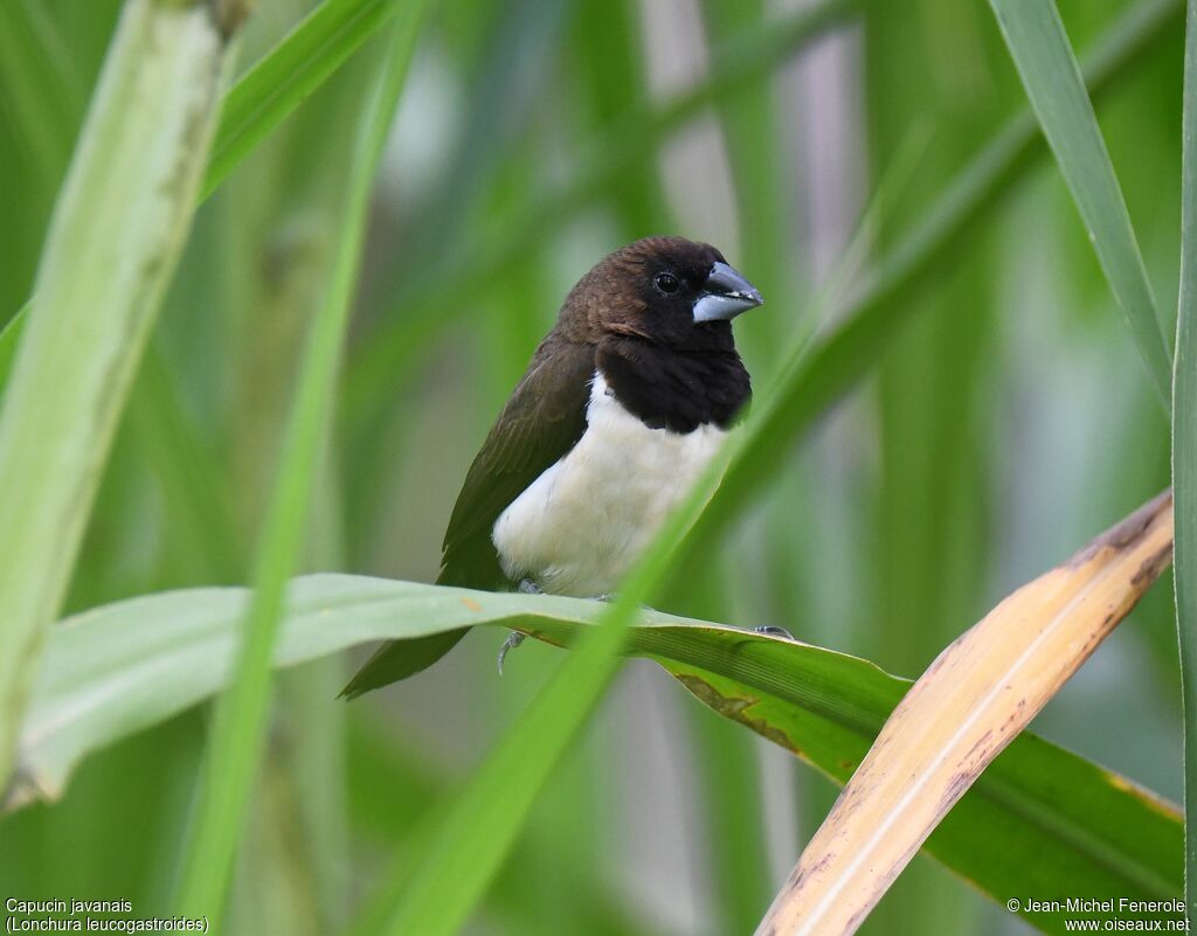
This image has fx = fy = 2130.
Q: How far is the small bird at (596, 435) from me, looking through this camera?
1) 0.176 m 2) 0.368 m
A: 2
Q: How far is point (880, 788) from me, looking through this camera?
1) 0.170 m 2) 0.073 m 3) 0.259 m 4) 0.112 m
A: 3
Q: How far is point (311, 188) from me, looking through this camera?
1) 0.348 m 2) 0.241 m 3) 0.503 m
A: 1
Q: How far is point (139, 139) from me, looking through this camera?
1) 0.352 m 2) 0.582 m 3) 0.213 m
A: 3
